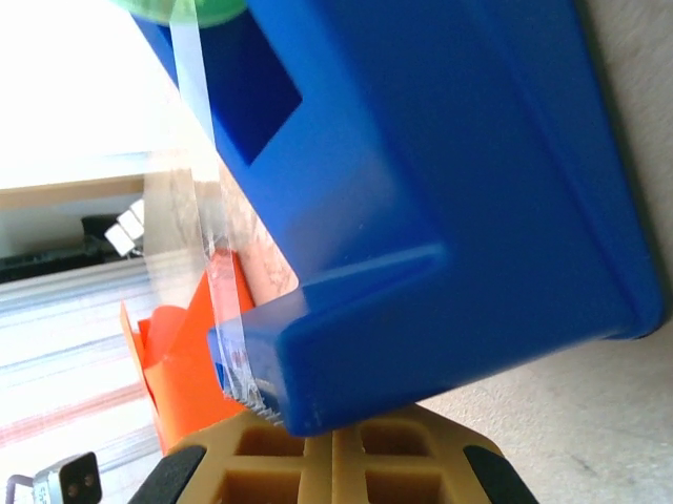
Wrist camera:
Depth-wise, the tape dispenser seen at [452, 209] or the paper seen at [180, 369]: which comes first?

The tape dispenser, I think.

Please tell me the depth of the surface at [603, 239] as seen from the camera.

Somewhere near 6.3 cm.

How much extra distance from the camera does the surface at [248, 50] have compared with the surface at [516, 49]?

The surface at [248, 50] is 2.3 cm farther back.

camera to the surface at [296, 27] distance pls

5.3 cm from the camera.

How far back from the lens is the surface at [305, 351]?

Close to 4.6 cm.

